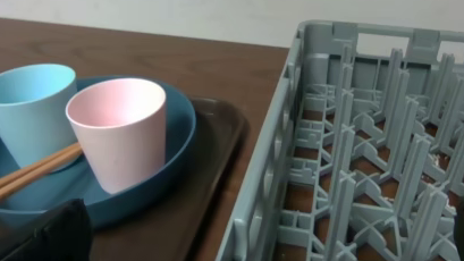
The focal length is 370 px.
**Question:** Moving the light-blue cup at column 16, row 107 which way, right or left, would make it more off-centre in the picture?
**Answer:** Left

**Question:** Looking from the camera, where would a wedge on the light-blue cup at column 16, row 107 stop it from drifting sideways into the pale-pink cup at column 117, row 109, right or left?
**Answer:** Right

**Question:** If the pale-pink cup at column 117, row 109 were pushed sideways toward the image's nearest edge, would it go left or right?
**Answer:** Left

